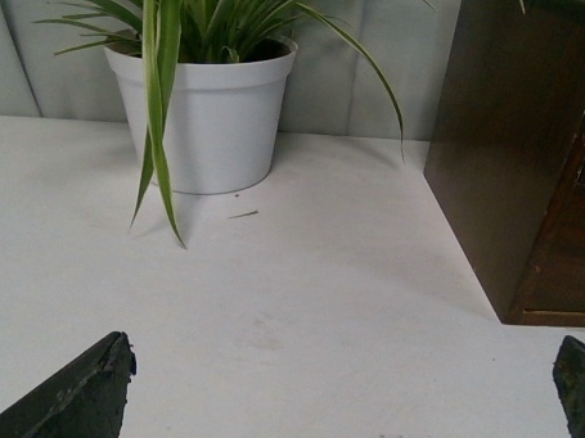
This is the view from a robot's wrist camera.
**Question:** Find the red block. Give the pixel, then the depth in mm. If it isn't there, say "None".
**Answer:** None

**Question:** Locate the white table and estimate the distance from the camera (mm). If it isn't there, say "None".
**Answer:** (x=265, y=328), 350 mm

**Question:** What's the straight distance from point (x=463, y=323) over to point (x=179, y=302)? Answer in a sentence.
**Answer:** I get 206 mm.

